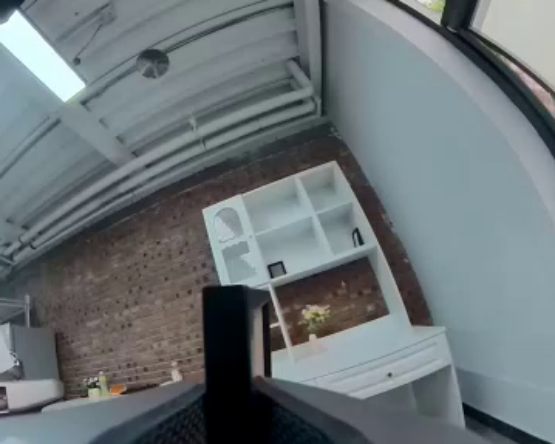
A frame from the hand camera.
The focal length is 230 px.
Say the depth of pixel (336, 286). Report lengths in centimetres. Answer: 160.2 centimetres, roughly.
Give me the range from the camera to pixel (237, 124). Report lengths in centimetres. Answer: Somewhere near 188.1 centimetres.
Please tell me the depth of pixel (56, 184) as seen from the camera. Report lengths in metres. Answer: 1.791 metres from the camera.
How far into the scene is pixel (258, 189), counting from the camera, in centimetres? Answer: Around 161.1 centimetres.
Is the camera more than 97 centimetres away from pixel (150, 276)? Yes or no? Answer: yes
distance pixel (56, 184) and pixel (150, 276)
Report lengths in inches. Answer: 59.2 inches
